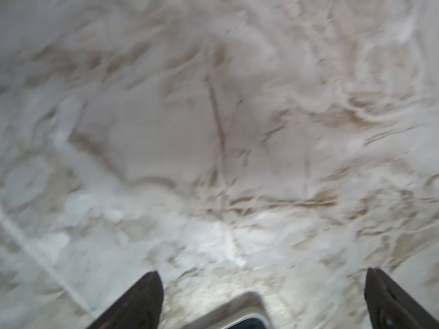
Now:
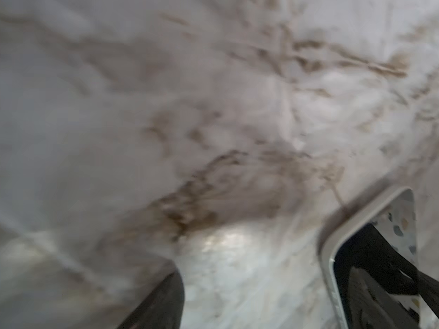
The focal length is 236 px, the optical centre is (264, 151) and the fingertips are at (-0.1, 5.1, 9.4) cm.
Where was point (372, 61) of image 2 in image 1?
[297, 200]
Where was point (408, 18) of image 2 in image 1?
[326, 166]
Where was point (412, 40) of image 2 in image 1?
[336, 178]
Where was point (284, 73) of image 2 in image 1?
[225, 219]
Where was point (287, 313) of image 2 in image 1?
out of view
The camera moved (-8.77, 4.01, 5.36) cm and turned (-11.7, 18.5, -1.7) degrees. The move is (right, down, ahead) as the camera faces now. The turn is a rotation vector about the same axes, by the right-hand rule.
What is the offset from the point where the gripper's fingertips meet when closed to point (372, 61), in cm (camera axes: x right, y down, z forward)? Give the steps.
Same point in image 1: (297, 200)
Lens distortion: small
With the camera's turn undone = (297, 200) rotated by (11.7, -18.5, 1.7) degrees = (219, 151)
Disparity in x = 219 - 372 = -153 px
Pixels from centre = 219 - 264 = -45 px
Depth = (focal length * move right - pixels from centre * move ahead) / disparity = (236 * (-8.77) - (-45) * 5.36) / (-153) = (-2069.72 - (-241.2)) / (-153) = -1828.52 / (-153) = 12.0 cm
Right of the camera ≈ 5.5 cm
Down from the camera ≈ -4.3 cm
From the fingertips = (right, down, depth) - fingertips = (5.5, -4.3, 12.0) - (-0.1, 5.1, 9.4) = (5.6, -9.4, 2.6) cm
Between the fingers? no
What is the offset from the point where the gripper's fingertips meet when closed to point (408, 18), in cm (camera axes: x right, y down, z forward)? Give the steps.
Same point in image 1: (326, 166)
Lens distortion: small
With the camera's turn undone = (326, 166) rotated by (11.7, -18.5, 1.7) degrees = (249, 118)
Disparity in x = 249 - 408 = -159 px
Pixels from centre = 249 - 264 = -15 px
Depth = (focal length * move right - pixels from centre * move ahead) / disparity = (236 * (-8.77) - (-15) * 5.36) / (-159) = (-2069.72 - (-80.4)) / (-159) = -1989.32 / (-159) = 12.5 cm
Right of the camera ≈ 7.6 cm
Down from the camera ≈ -6.6 cm
From the fingertips = (right, down, depth) - fingertips = (7.6, -6.6, 12.5) - (-0.1, 5.1, 9.4) = (7.7, -11.7, 3.1) cm
Between the fingers? no
